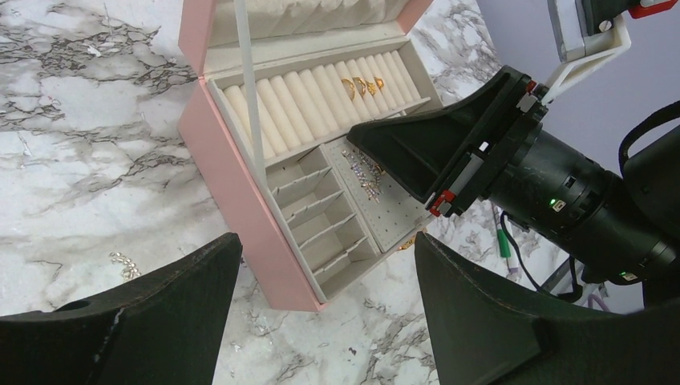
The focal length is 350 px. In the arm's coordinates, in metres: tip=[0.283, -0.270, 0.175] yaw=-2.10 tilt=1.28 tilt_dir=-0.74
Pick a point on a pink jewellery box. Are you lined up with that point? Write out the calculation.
Pink jewellery box: at (321, 204)
Going straight down, the gripper lands at: (218, 277)
Offset right in the image ≈ 0.050 m
Offset up in the image ≈ 0.050 m
Image right, in the arm's axes = (cos(yaw), sin(yaw)) = (cos(-2.10), sin(-2.10)) = (-0.505, -0.863)
Image up, in the arm's axes = (-sin(yaw), cos(yaw)) = (0.863, -0.505)
Move = offset right × image right + offset up × image up = 0.050 × (-0.505, -0.863) + 0.050 × (0.863, -0.505) = (0.018, -0.068) m
Goal = tip + move = (0.283, -0.270) + (0.018, -0.068) = (0.301, -0.338) m
Length of the move = √(0.018² + (-0.068)²) = 0.070 m
Lined up (within 0.02 m)? 0.070 ≥ 0.02, so no
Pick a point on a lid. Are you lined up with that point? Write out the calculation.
Lid: at (279, 18)
Going straight down, the gripper lands at: (218, 277)
Offset right in the image ≈ -0.010 m (measured in the arm's xy plane; from this camera angle, the point appears right of the landing spot)
Offset up in the image ≈ 0.160 m
Image right, in the arm's axes = (cos(yaw), sin(yaw)) = (cos(-2.10), sin(-2.10)) = (-0.505, -0.863)
Image up, in the arm's axes = (-sin(yaw), cos(yaw)) = (0.863, -0.505)
Move = offset right × image right + offset up × image up = -0.010 × (-0.505, -0.863) + 0.160 × (0.863, -0.505) = (0.143, -0.072) m
Goal = tip + move = (0.283, -0.270) + (0.143, -0.072) = (0.426, -0.342) m
Length of the move = √(0.143² + (-0.072)²) = 0.160 m
Lined up (within 0.02 m)? 0.160 ≥ 0.02, so no
